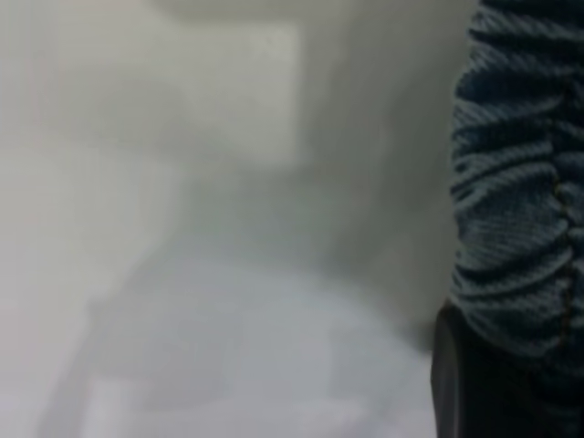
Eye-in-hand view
> Give the depth of the surface at (x=475, y=405) relative to the camera. (Unit: millimetres)
about 88 mm
> What is the range offset of the surface at (x=426, y=359) behind the surface at (x=539, y=311), in millimetres?
about 60 mm
> i need the depth for the surface at (x=441, y=377)
(Unit: millimetres)
about 119 mm
> From where this photo was taken, how far away is the surface at (x=429, y=407), in millimetres?
about 170 mm
> Okay, the surface at (x=448, y=377) versus the surface at (x=0, y=258): which one's closer to the camera?
the surface at (x=448, y=377)
> Let me check the distance from the surface at (x=426, y=359) to the surface at (x=539, y=311). (Unit: millimetres)
about 64 mm
> The surface at (x=0, y=258) and the surface at (x=448, y=377): distance, in millimetres?
about 113 mm
> Tell me how far it is between the surface at (x=475, y=405) and the surface at (x=429, y=407). (Unit: millimetres)
about 86 mm
